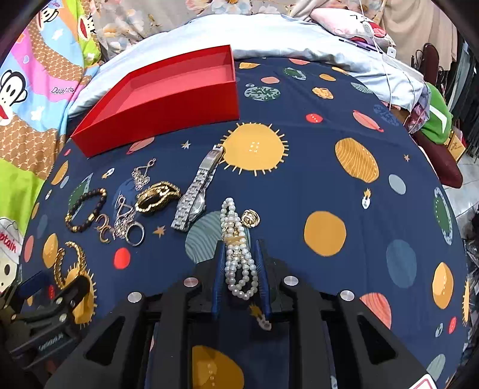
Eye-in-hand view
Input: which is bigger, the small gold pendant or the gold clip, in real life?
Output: the gold clip
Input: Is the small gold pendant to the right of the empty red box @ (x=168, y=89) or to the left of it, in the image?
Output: right
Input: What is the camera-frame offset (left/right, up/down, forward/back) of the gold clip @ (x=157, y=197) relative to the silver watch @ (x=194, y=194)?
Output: left by 3.3cm / down by 0.3cm / back by 0.3cm
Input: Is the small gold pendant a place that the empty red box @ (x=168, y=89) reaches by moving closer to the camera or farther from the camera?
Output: closer
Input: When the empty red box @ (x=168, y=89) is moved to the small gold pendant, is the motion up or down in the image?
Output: down
